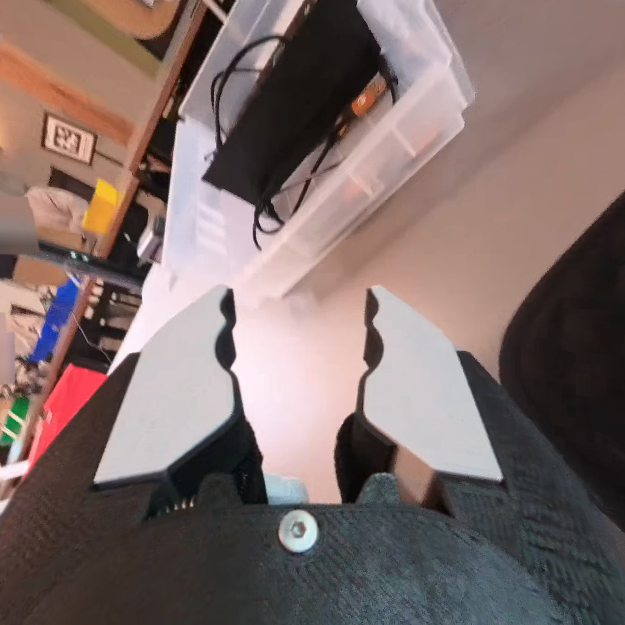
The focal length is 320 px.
Between the point at (294, 342) and the point at (393, 608), the one more in the foreground is the point at (393, 608).
In camera coordinates, the point at (70, 327) has a depth of 167.8 centimeters.
The depth at the point at (489, 247) is 16.8 centimeters.
